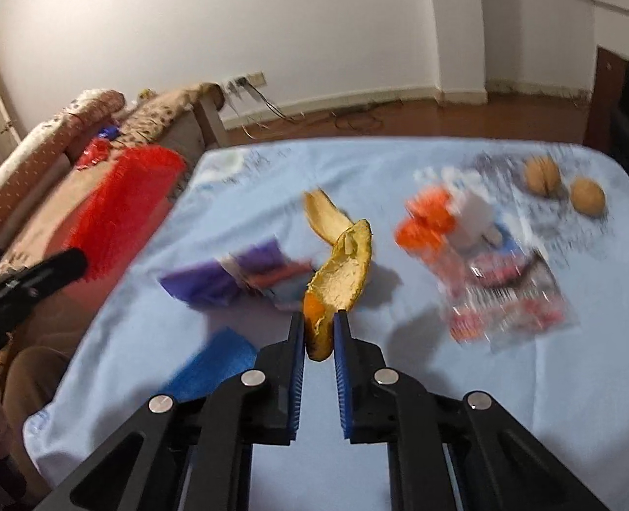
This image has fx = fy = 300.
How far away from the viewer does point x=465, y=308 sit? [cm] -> Roughly 15.8 centimetres.
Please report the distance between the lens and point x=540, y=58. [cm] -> Roughly 119.7 centimetres.
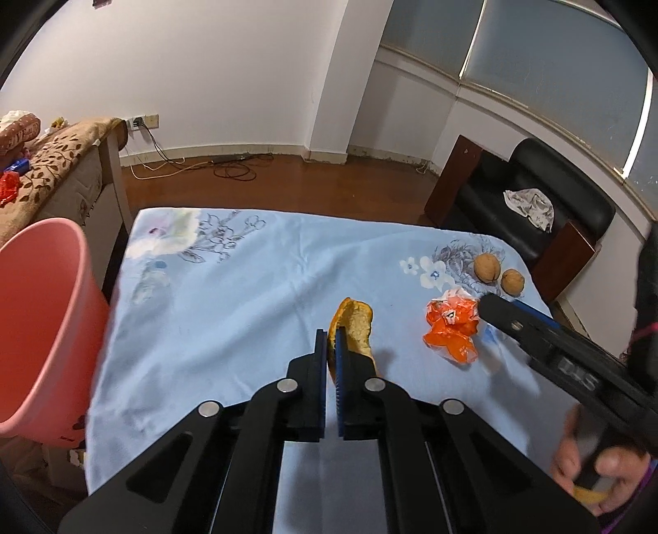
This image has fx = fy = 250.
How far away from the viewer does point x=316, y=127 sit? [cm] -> Roughly 140.9 centimetres.
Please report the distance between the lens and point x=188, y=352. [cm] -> Roughly 14.5 centimetres.
